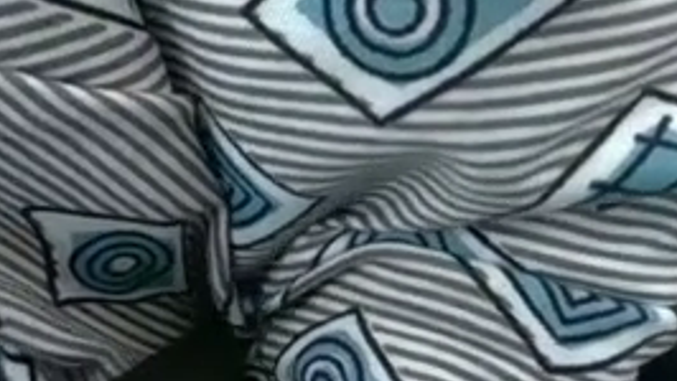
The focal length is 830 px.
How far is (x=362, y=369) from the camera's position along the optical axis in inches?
3.11

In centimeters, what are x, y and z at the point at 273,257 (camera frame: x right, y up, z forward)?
(-0.7, -0.7, 8.5)

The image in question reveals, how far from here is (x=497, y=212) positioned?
0.077m

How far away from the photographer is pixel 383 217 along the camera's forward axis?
8.0 centimetres

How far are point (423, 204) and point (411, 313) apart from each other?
1.1 centimetres

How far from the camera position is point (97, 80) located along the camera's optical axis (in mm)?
74

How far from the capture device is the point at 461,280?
7.8cm

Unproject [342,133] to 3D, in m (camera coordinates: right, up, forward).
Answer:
(0.000, 0.005, 0.073)

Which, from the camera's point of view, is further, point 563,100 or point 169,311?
point 169,311

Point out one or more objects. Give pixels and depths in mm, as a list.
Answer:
- grey patterned cloth (383,67): 69 mm

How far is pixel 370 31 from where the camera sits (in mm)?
68

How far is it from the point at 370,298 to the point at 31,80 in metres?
0.036

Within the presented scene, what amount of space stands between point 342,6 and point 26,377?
2.17 inches

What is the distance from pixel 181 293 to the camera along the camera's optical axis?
90 mm

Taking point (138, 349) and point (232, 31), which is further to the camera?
point (138, 349)

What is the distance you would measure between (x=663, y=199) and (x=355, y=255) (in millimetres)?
29

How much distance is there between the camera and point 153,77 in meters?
0.076
